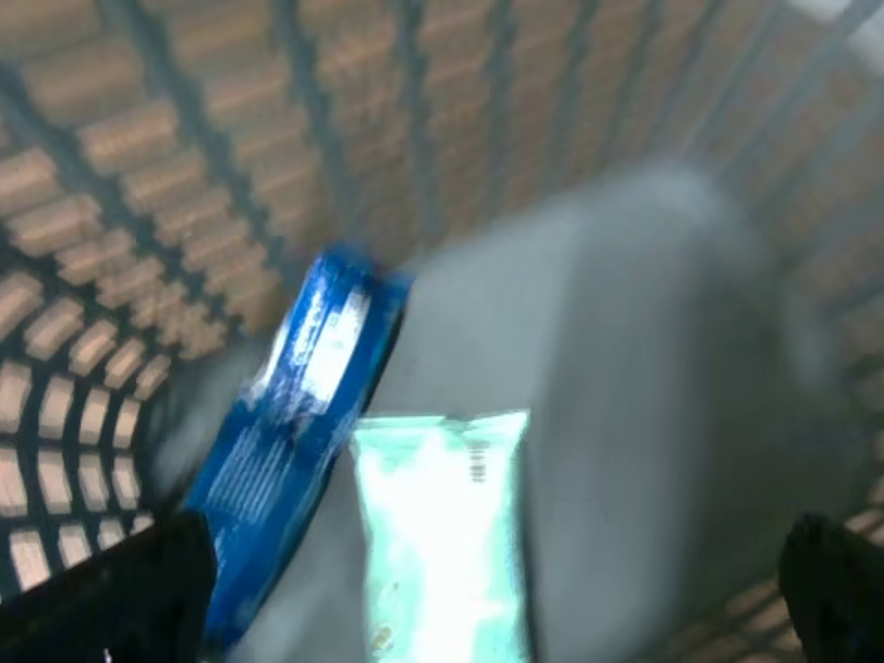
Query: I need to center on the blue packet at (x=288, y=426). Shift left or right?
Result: left
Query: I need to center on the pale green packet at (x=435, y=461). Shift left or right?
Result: left
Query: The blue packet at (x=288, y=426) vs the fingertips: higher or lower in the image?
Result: higher
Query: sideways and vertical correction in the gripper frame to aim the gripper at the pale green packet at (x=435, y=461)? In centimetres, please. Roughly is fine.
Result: left by 3 centimetres, then down by 11 centimetres
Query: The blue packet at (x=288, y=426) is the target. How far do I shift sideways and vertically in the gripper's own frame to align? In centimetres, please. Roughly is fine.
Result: left by 10 centimetres, then down by 10 centimetres
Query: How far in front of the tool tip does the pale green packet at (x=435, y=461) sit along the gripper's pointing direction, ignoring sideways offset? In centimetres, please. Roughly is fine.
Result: 16 centimetres
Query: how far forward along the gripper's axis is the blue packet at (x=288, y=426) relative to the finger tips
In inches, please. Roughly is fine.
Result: 7 inches
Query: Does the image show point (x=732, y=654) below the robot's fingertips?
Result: yes
